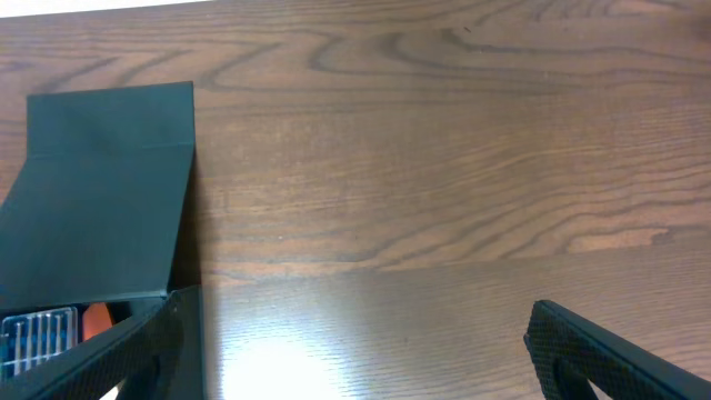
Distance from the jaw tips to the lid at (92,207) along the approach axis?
The lid at (92,207) is 0.275 m ahead.
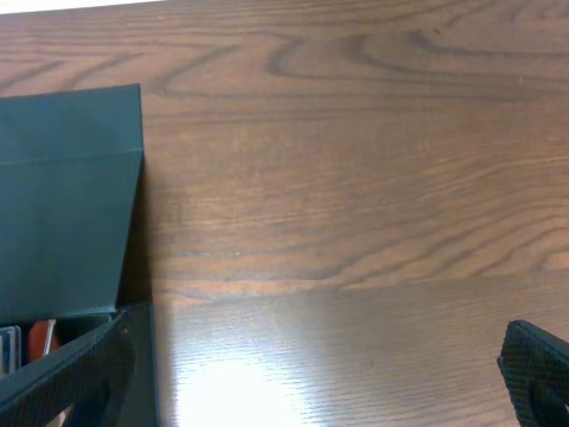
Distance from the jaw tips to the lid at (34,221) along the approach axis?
The lid at (34,221) is 0.275 m ahead.
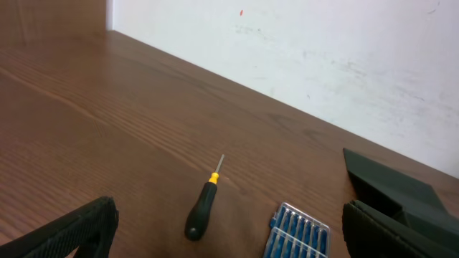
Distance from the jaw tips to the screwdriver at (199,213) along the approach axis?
The screwdriver at (199,213) is 0.120 m ahead.
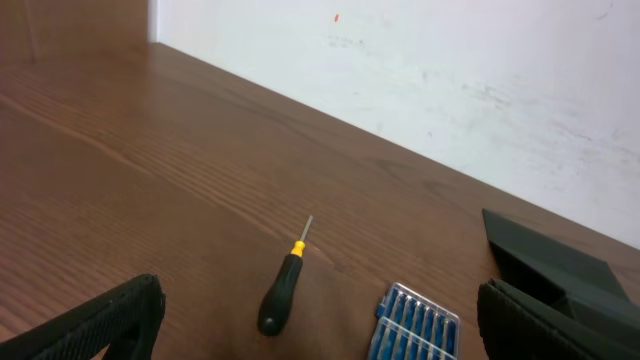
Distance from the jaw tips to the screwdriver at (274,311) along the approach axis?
The screwdriver at (274,311) is 0.109 m ahead.
